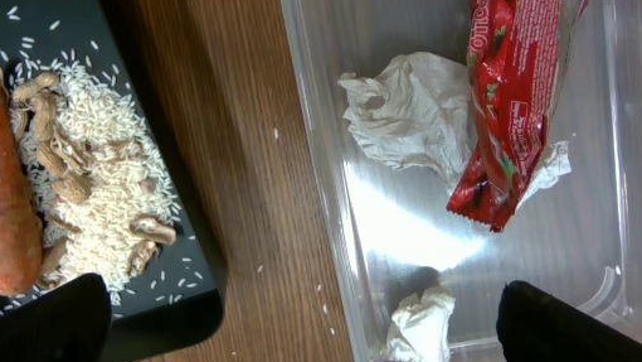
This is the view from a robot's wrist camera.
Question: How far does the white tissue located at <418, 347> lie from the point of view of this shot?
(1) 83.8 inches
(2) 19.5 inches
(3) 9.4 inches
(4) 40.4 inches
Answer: 3

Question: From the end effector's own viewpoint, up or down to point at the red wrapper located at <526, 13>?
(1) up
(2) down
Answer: 1

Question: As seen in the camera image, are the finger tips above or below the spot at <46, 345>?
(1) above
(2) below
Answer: 1

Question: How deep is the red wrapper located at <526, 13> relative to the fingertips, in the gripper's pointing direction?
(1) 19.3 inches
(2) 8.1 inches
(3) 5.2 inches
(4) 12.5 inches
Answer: 3

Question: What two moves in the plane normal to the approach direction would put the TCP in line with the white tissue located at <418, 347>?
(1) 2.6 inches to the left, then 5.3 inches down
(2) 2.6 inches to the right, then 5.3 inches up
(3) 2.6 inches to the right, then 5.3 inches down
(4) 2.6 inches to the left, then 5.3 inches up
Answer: 3

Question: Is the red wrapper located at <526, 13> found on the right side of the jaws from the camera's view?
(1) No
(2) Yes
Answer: 2

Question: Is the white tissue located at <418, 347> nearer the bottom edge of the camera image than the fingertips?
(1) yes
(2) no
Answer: 1

